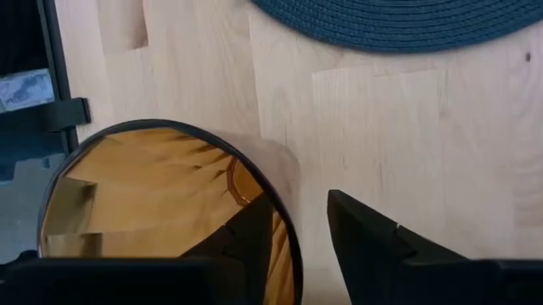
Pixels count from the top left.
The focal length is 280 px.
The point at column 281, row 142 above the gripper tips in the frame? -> yes
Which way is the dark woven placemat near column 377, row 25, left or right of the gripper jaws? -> right
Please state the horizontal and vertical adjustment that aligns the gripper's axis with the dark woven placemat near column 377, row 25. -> 0.067m right, 0.074m up
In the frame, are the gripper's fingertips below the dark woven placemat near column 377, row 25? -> yes
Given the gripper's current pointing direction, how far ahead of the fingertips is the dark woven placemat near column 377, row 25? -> 0.126m
